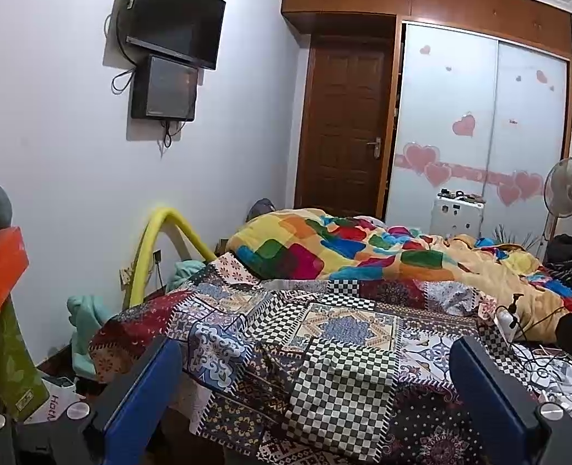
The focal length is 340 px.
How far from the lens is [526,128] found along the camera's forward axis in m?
2.10

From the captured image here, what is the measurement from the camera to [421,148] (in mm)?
2428

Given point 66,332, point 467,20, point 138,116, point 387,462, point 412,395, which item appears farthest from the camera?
point 467,20

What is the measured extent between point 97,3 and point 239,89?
1.32m

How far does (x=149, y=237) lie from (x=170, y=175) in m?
0.37

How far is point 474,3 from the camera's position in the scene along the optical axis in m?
1.96

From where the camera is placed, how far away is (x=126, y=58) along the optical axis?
119.8 cm

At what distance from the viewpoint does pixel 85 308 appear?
1.00m

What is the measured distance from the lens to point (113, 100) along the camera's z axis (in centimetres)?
120.6

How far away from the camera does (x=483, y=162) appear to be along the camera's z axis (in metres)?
2.29

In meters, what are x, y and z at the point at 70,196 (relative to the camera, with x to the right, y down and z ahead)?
(-0.833, -0.144, 1.106)

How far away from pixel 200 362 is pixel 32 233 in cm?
85.0

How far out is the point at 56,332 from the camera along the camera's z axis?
1.07m

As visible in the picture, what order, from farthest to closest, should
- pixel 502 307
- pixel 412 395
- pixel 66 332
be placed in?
1. pixel 66 332
2. pixel 502 307
3. pixel 412 395

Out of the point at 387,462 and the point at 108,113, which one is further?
the point at 108,113

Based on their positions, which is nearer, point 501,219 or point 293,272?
point 293,272

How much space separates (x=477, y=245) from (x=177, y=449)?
162.9 centimetres

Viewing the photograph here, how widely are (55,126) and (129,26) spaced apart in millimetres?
482

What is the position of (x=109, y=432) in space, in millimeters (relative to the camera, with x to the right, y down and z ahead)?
(-53, 56, 75)

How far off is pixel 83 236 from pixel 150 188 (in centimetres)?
45.7

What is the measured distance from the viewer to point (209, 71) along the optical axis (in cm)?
181.5

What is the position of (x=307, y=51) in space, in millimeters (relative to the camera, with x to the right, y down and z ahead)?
(183, -1863, 3118)

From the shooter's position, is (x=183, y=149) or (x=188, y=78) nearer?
(x=188, y=78)
